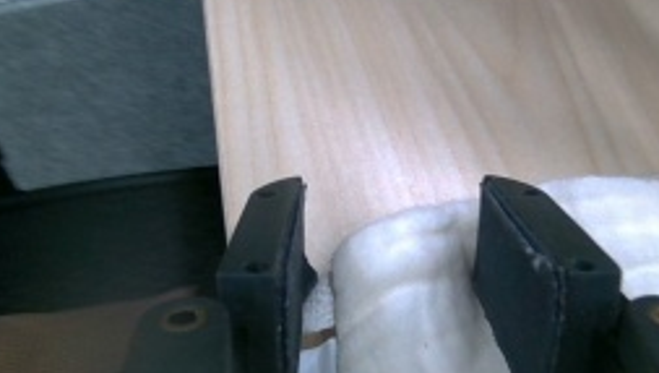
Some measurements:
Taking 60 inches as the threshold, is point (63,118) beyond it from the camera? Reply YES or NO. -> NO
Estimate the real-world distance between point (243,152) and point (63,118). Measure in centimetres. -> around 95.8 centimetres
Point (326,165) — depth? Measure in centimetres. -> around 12.7 centimetres
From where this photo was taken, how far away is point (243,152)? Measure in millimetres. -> around 130 millimetres
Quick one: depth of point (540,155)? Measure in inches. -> around 4.9 inches
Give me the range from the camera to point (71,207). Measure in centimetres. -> around 30.2 centimetres
